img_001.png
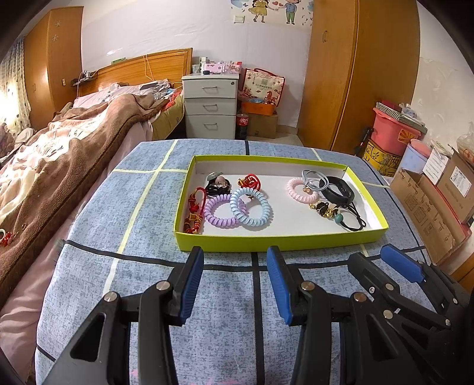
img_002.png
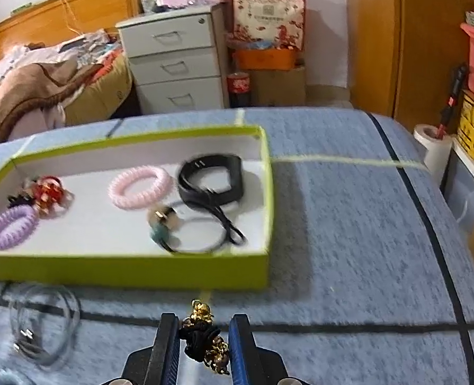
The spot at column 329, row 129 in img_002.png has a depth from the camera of 33 centimeters.
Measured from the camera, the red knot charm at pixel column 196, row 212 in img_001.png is 23 centimeters away.
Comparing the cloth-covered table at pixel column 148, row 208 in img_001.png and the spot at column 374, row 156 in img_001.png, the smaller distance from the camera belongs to the cloth-covered table at pixel column 148, row 208 in img_001.png.
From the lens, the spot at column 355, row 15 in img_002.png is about 123 centimeters away.
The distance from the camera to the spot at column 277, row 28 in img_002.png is 140 centimeters.
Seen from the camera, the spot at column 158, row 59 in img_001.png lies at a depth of 114 centimeters.
